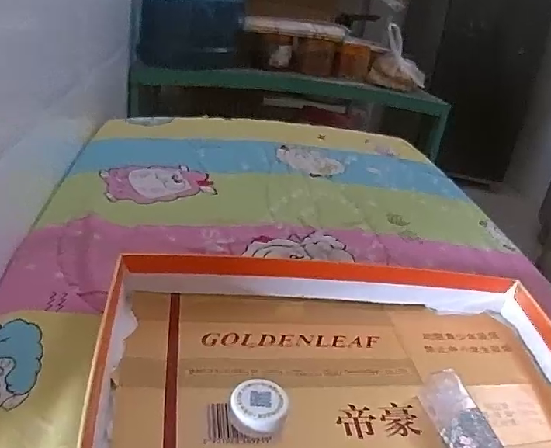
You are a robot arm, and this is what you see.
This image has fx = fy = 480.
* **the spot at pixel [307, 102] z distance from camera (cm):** 195.8
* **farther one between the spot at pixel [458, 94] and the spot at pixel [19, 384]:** spot at pixel [458, 94]
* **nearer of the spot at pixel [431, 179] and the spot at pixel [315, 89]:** spot at pixel [431, 179]
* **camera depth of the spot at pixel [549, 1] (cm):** 189.4
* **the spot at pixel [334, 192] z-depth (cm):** 52.7
